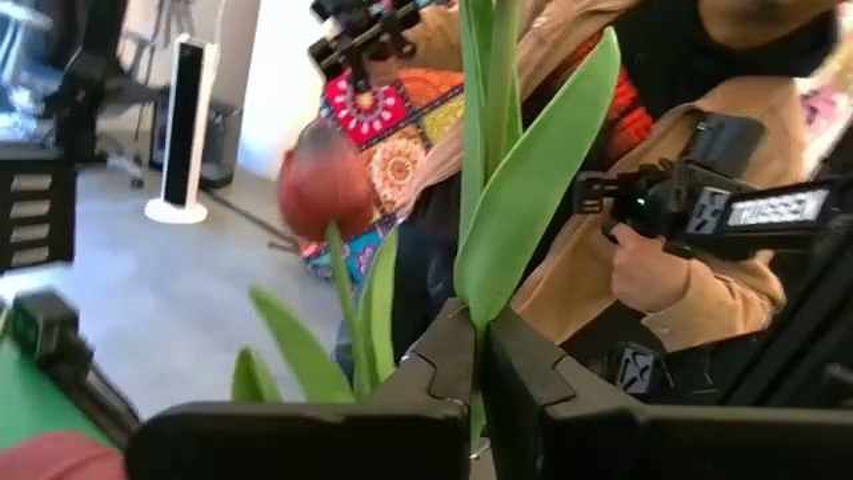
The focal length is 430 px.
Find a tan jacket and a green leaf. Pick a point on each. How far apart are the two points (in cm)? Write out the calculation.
Tan jacket: pixel (695, 318), depth: about 36.5 cm
Green leaf: pixel (525, 188), depth: about 9.4 cm
Gap in the image plane: about 21.8 cm
Depth gap = 36.5 - 9.4 = 27.1 cm
Distance = sqrt(gap in the image plane^2 + depth gap^2) = sqrt(21.8^2 + 27.1^2) = 34.8 cm
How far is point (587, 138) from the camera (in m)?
0.09
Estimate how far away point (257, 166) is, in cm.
341.1
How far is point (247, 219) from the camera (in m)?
2.74
